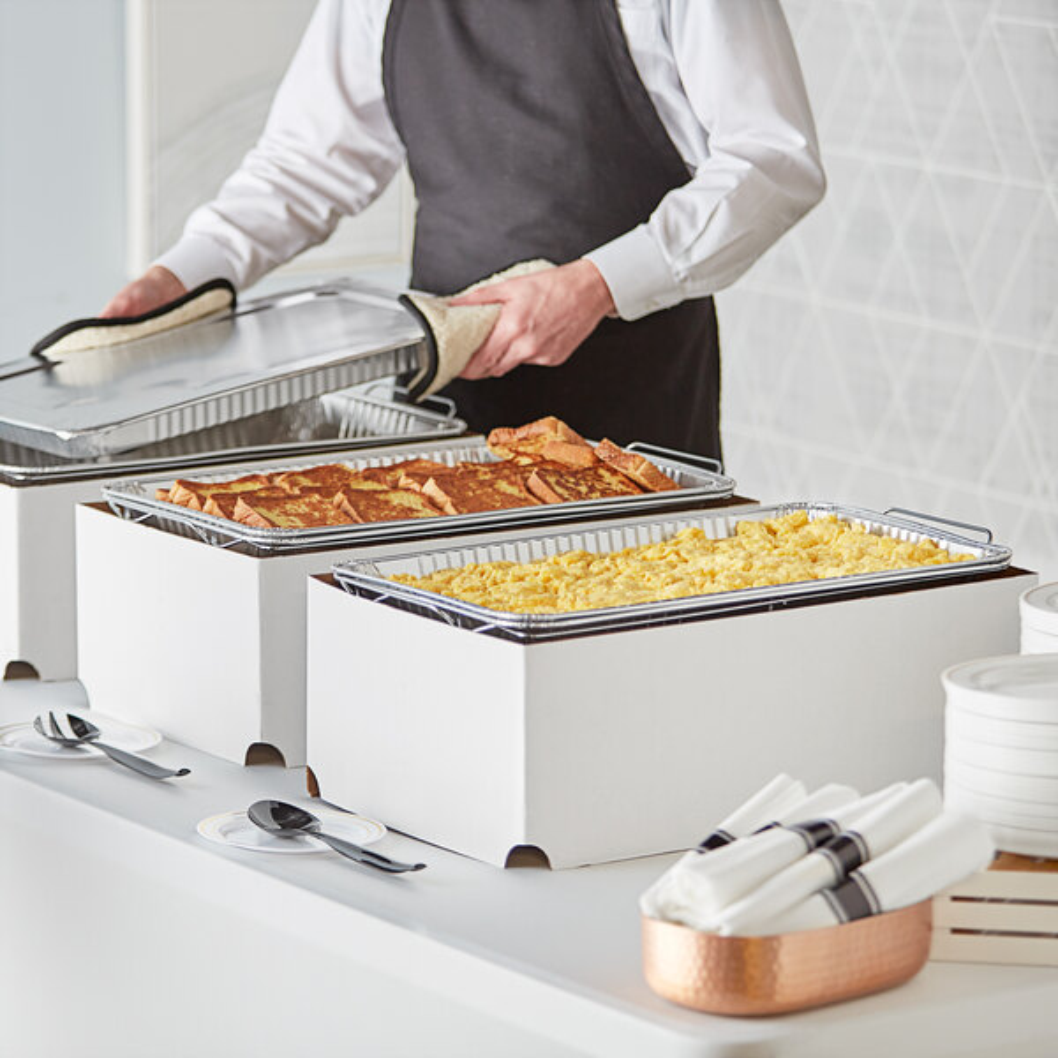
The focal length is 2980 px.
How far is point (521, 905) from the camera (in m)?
2.48
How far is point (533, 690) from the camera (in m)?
2.50
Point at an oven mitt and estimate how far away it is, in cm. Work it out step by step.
Location: (134, 323)
Edge pixels: (32, 353), (233, 293)
Apparent size = sqrt((233 - 32)^2 + (353 - 293)^2) = 210 px
Actual size: about 25.1 cm
Distance = focal length * actual size / apparent size = 2980 * 25.1 / 210 = 356.2 cm
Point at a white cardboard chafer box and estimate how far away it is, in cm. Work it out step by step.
Location: (630, 713)
Edge pixels: (312, 750), (1016, 644)
Apparent size = sqrt((1016 - 312)^2 + (750 - 644)^2) = 712 px
Actual size: about 62.2 cm
Distance = focal length * actual size / apparent size = 2980 * 62.2 / 712 = 260.3 cm
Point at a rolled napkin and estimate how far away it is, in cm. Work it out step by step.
Location: (894, 877)
Edge pixels: (741, 935), (988, 834)
Apparent size = sqrt((988 - 741)^2 + (935 - 834)^2) = 267 px
Actual size: about 20.3 cm
Distance = focal length * actual size / apparent size = 2980 * 20.3 / 267 = 226.6 cm
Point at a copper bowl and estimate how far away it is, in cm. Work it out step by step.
Location: (785, 963)
Edge pixels: (648, 977), (926, 949)
Apparent size = sqrt((926 - 648)^2 + (977 - 949)^2) = 279 px
Actual size: about 21.0 cm
Distance = focal length * actual size / apparent size = 2980 * 21.0 / 279 = 224.3 cm
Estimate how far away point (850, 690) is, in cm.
268.3
